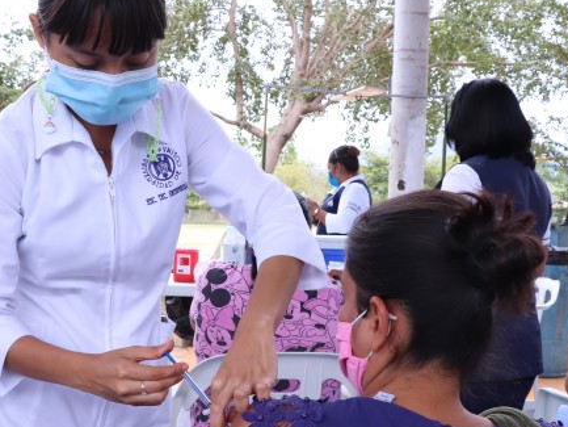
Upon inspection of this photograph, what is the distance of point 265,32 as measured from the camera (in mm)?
11857

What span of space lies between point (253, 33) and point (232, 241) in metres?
6.69

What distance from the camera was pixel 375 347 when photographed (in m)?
1.29

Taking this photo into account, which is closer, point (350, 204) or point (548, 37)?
point (350, 204)

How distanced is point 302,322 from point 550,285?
8.12ft

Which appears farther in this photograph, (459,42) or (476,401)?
(459,42)

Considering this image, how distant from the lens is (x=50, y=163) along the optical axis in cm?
124

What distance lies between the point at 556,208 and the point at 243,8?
15.5ft

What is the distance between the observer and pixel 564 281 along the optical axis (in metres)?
6.23

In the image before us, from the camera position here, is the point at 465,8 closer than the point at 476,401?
No

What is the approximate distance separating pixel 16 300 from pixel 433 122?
11.4m

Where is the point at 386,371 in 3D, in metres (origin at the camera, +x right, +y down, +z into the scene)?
(0.14, 0.22, 1.28)

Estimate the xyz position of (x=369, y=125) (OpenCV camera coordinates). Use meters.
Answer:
(1.15, -1.19, 12.40)

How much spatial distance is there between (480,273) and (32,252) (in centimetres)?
62

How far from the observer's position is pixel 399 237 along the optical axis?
1.29 m

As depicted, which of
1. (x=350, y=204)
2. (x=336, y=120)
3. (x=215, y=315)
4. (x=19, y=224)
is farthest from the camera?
(x=336, y=120)

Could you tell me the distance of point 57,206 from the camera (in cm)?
122

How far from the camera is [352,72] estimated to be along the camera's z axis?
39.0ft

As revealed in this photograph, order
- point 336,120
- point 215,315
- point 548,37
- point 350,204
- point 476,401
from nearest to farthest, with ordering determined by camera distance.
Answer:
point 476,401 → point 215,315 → point 350,204 → point 548,37 → point 336,120

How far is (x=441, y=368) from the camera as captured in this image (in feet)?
4.14

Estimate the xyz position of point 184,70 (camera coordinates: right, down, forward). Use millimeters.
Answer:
(-1290, -1846, 11673)

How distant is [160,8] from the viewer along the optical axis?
49.2 inches

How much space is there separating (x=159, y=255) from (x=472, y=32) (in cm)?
1058
